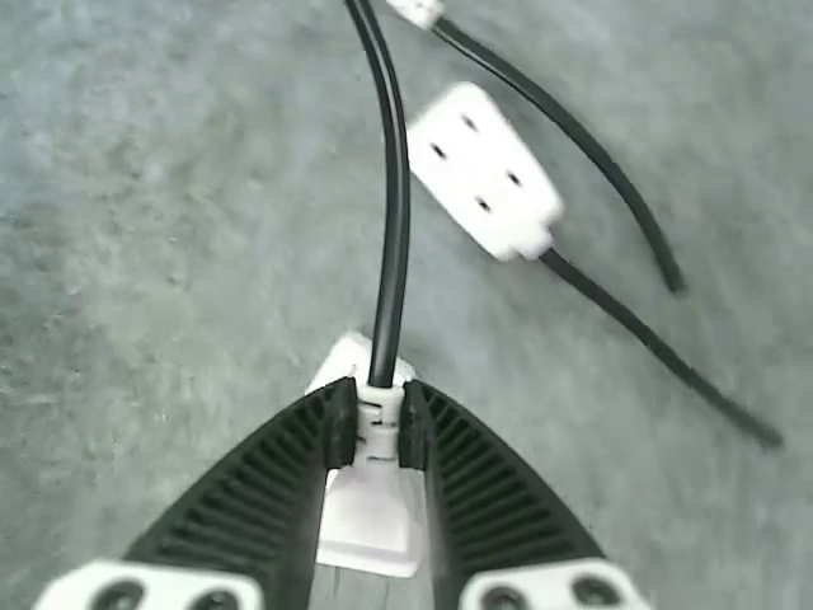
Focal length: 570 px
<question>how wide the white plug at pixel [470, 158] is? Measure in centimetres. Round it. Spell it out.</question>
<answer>three centimetres</answer>
